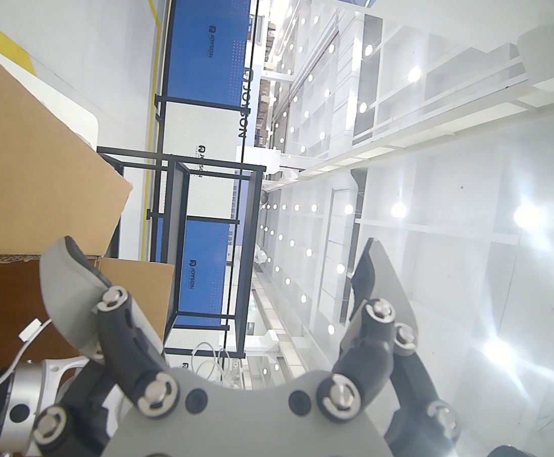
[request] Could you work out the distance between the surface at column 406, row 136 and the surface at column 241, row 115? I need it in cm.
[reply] 274.0 centimetres
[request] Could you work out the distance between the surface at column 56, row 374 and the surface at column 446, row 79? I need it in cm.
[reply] 497.9 centimetres
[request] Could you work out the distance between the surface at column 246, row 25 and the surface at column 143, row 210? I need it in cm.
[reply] 255.1 centimetres
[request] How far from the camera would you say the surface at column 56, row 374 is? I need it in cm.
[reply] 19.7 centimetres
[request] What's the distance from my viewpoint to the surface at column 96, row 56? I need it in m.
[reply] 1.424 metres
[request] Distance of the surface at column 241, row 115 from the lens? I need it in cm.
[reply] 299.9 centimetres
